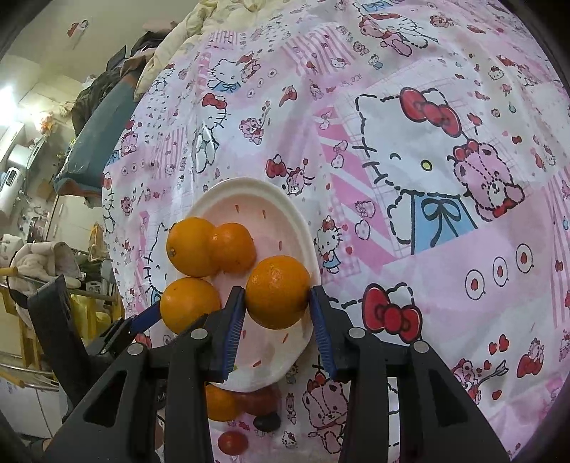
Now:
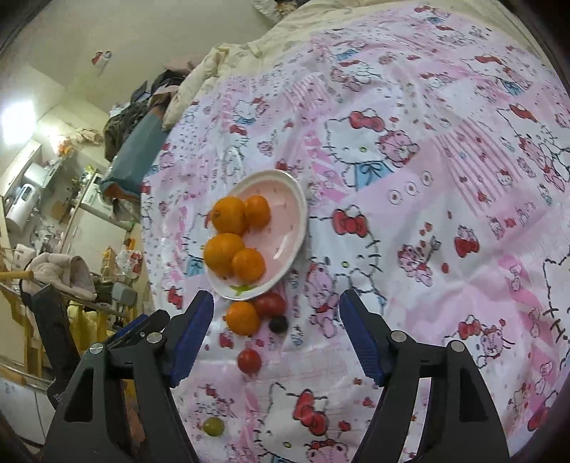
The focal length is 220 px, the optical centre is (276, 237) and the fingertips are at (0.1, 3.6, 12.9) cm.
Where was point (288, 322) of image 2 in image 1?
[280, 420]
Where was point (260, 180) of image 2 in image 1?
[239, 192]
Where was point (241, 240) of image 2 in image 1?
[211, 286]
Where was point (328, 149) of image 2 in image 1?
[362, 152]
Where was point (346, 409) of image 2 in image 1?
out of view
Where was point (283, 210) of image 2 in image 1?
[276, 253]
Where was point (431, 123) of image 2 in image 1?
[540, 154]
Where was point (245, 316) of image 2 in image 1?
[223, 409]
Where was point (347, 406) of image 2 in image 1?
out of view
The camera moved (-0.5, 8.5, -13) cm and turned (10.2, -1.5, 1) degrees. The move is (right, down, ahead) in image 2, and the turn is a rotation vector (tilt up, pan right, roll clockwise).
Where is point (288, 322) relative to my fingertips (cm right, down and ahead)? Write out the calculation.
Match in image 1: (280, 420)
Lens distortion: too large to triangulate
Depth by eye ≈ 24.0 cm
Right of the camera ≈ 1.4 cm
Down from the camera ≈ 9.8 cm
Offset = (right, down, depth) − fingertips = (1.4, 9.8, 24.0) − (0.1, 3.6, 12.9) = (1.3, 6.2, 11.1) cm
Is that point where the fingertips would close? no
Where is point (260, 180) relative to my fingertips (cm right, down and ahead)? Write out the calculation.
Match in image 1: (239, 192)
Lens distortion: small
Without the rotation = (239, 192) rotated by (-10.2, 1.5, -1) degrees = (245, 232)
Parallax in y = 232 − 180 = 52 px
Pixels from centre = 232 − 237 = -5 px
Depth = (focal length × move down − pixels from centre × move ahead) / parallax = (220 × 8.5 − (-5) × (-13)) / 52 = (1870 − 65) / 52 = 1805 / 52 = 34.7 cm
Right of the camera ≈ -2.6 cm
Down from the camera ≈ -9.2 cm
Offset = (right, down, depth) − fingertips = (-2.6, -9.2, 34.7) − (0.1, 3.6, 12.9) = (-2.7, -12.8, 21.8) cm
Is that point where the fingertips would close? no
